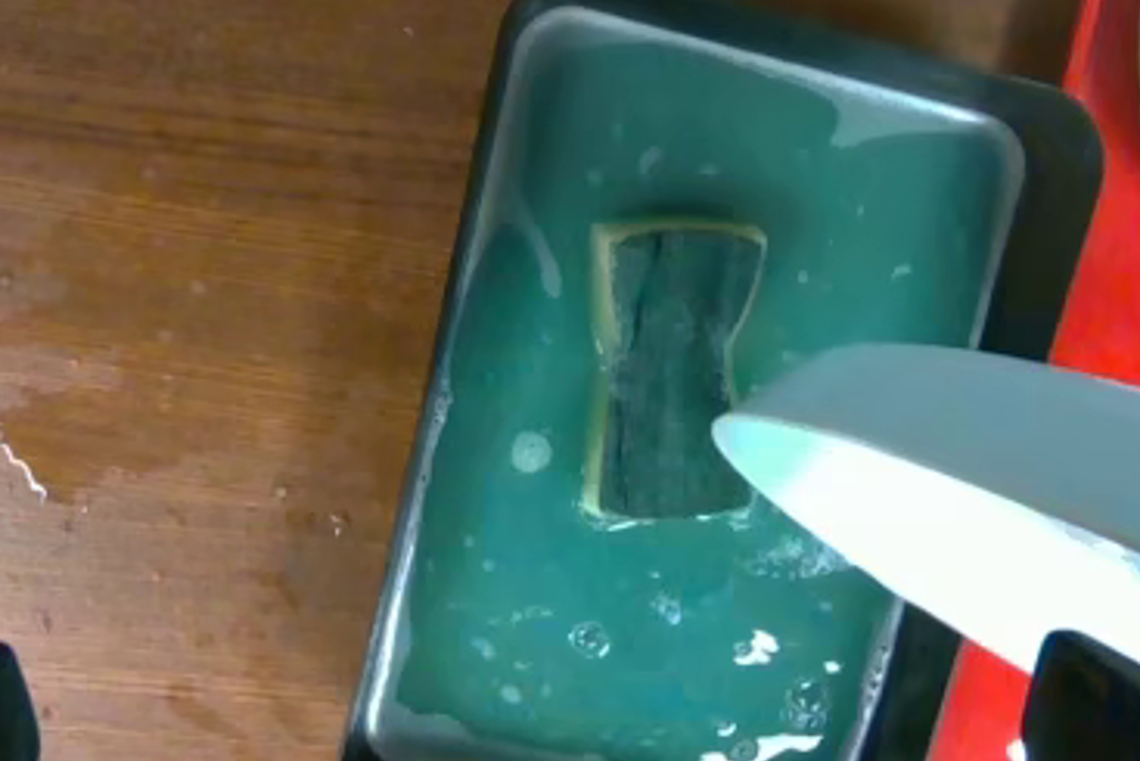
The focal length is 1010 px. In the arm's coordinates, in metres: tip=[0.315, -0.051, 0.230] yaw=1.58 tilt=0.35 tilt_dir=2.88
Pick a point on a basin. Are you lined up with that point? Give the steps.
Basin: pixel (470, 337)
Where the gripper would land: (467, 354)
Gap right in the picture ~ 0.001 m
Gap up in the picture ~ 0.006 m
Picture right, in the arm's axes = (cos(yaw), sin(yaw)) = (cos(1.58), sin(1.58)) = (-0.009, 1.000)
Picture up, in the arm's axes = (-sin(yaw), cos(yaw)) = (-1.000, -0.009)
Move = gap right * picture right + gap up * picture up = 0.001 * (-0.009, 1.000) + 0.006 * (-1.000, -0.009) = (-0.006, 0.001) m
New position = tip + move = (0.315, -0.051) + (-0.006, 0.001) = (0.309, -0.050) m
Distance to move = sqrt((-0.006)**2 + 0.001**2) = 0.006 m
Lined up (within 0.02 m)? 0.006 < 0.02, so yes
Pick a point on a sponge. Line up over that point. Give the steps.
Sponge: pixel (675, 368)
Where the gripper would land: (467, 354)
Gap right in the picture ~ 0.065 m
Gap up in the picture ~ -0.003 m
Picture right, in the arm's axes = (cos(yaw), sin(yaw)) = (cos(1.58), sin(1.58)) = (-0.009, 1.000)
Picture up, in the arm's axes = (-sin(yaw), cos(yaw)) = (-1.000, -0.009)
Move = gap right * picture right + gap up * picture up = 0.065 * (-0.009, 1.000) + (-0.003) * (-1.000, -0.009) = (0.002, 0.065) m
New position = tip + move = (0.315, -0.051) + (0.002, 0.065) = (0.317, 0.014) m
Distance to move = sqrt(0.002**2 + 0.065**2) = 0.065 m
Lined up before moving (within 0.02 m)? 0.065 >= 0.02, so no
